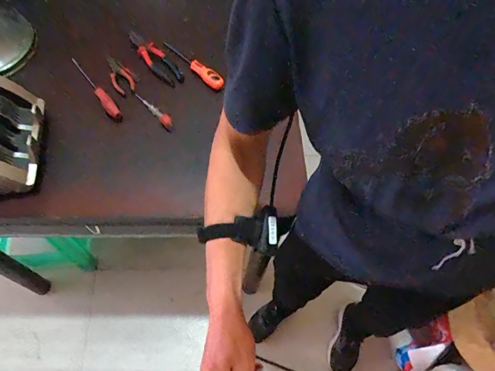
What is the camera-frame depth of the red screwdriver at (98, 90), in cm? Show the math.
Opposite edges: (74, 58), (115, 122)
Physical size parallel to the image plane ≈ 18.6 cm
Size in pixels = sqrt((115 - 74)^2 + (122 - 58)^2) = 76 px
Focal length ≈ 340 px
Distance = focal length * physical size / size in pixels = 340 * 18.6 / 76 = 83.2 cm
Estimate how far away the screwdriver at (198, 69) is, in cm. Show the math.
Opposite edges: (166, 42), (218, 91)
Physical size parallel to the image plane ≈ 18.3 cm
Size in pixels = sqrt((218 - 166)^2 + (91 - 42)^2) = 71 px
Distance = focal length * physical size / size in pixels = 340 * 18.3 / 71 = 87.6 cm
